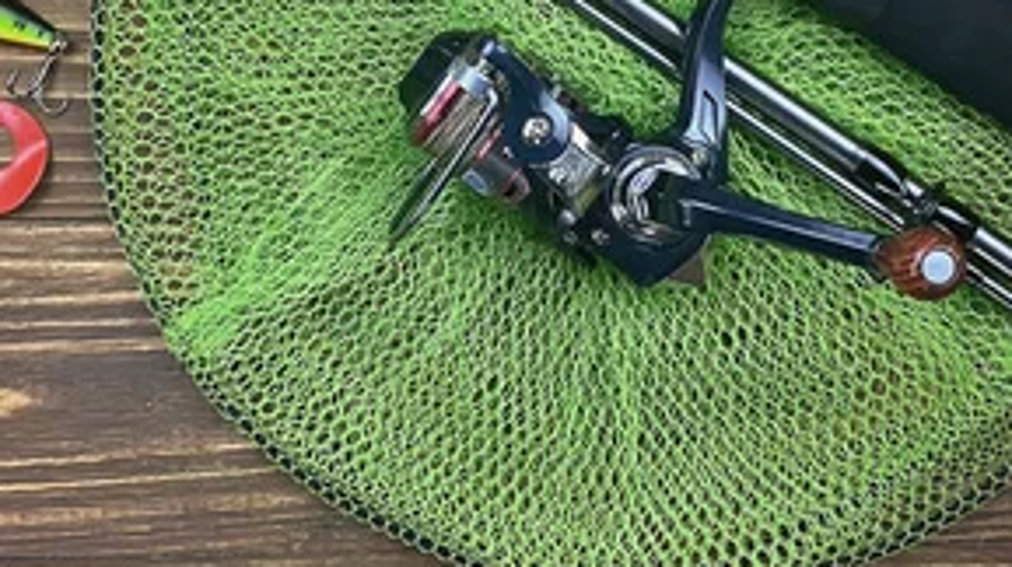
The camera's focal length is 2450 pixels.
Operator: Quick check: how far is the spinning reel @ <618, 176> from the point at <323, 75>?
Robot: approx. 99 mm
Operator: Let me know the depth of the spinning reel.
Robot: approx. 609 mm
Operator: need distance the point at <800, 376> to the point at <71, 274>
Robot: approx. 204 mm
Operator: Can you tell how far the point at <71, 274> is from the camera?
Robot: approx. 687 mm
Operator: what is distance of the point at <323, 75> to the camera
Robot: approx. 666 mm
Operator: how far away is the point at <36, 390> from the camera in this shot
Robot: approx. 688 mm
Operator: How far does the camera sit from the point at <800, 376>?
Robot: approx. 669 mm
